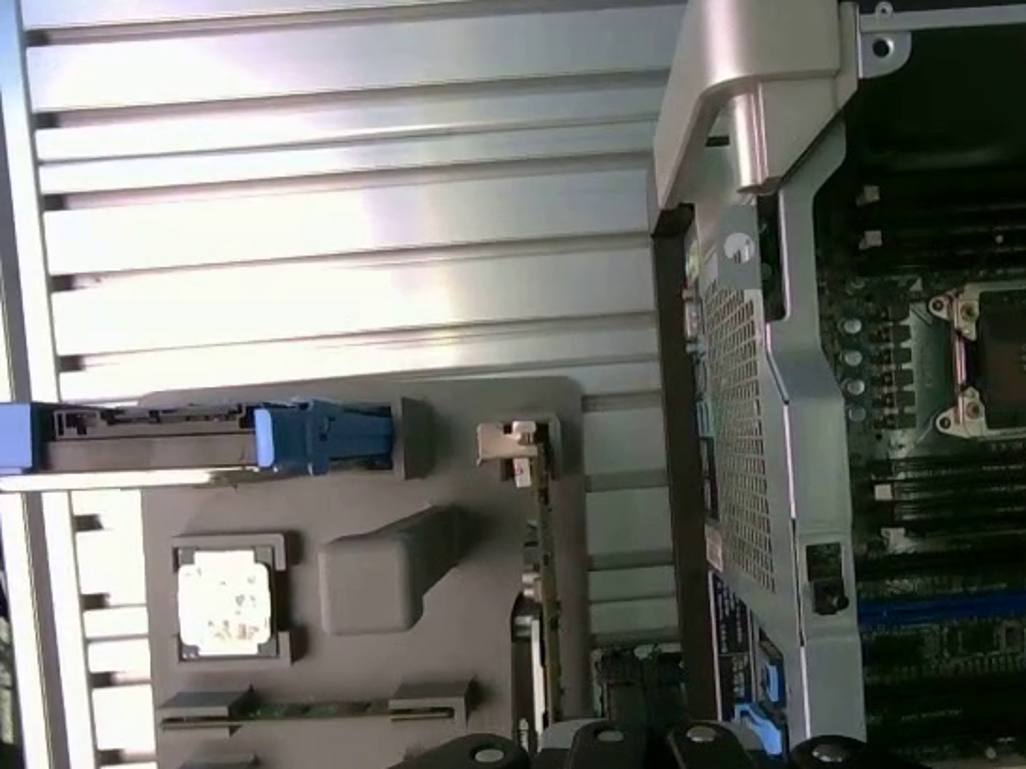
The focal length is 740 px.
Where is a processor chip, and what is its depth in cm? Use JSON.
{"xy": [222, 591], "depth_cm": 34.9}
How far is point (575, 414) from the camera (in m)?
0.366
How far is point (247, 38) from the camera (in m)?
0.362
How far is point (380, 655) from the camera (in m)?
0.365
